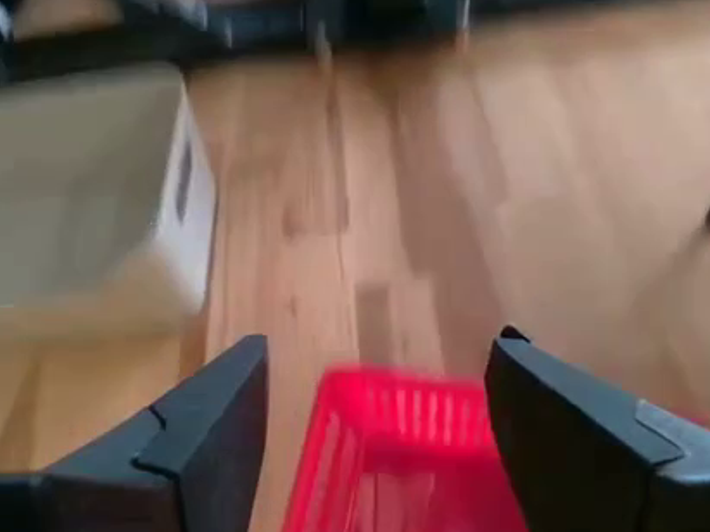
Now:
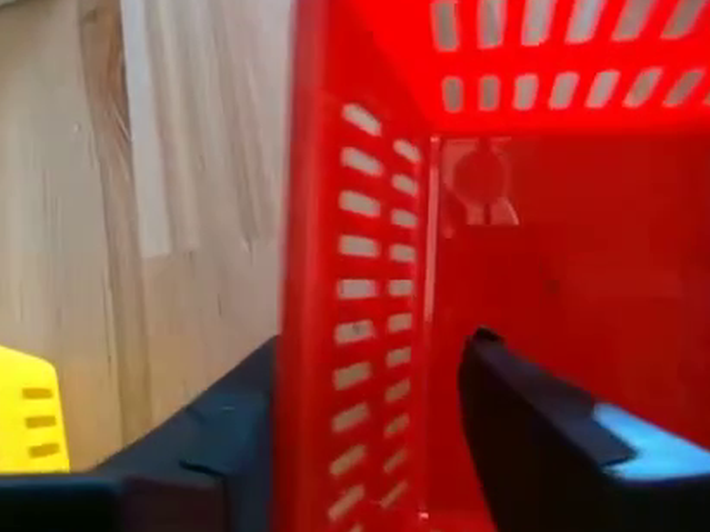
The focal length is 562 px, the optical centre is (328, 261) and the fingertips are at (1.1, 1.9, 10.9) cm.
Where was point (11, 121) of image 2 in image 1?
[128, 398]
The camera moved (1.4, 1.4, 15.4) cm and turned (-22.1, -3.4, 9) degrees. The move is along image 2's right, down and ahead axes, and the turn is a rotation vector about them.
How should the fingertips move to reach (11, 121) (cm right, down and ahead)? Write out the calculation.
Same point in image 1: (128, 398)
Lens distortion: small
Corrected for the turn = (128, 398) rotated by (22.1, 3.4, -9) degrees = (176, 204)
Parallax in x = 176 - 11 = 165 px
Pixels from centre = 176 - 328 = -152 px
Depth = (focal length · move right - pixels from centre · move ahead) / parallax = (562 · 1.4 - (-152) · 15.4) / 165 = (786.8 - (-2340.8)) / 165 = 3127.6 / 165 = 19.0 cm
Right of the camera ≈ -10.9 cm
Down from the camera ≈ -4.8 cm
Offset = (right, down, depth) - fingertips = (-10.9, -4.8, 19.0) - (1.1, 1.9, 10.9) = (-12.0, -6.7, 8.1) cm
If I closed now, would that point be between the fingertips? no
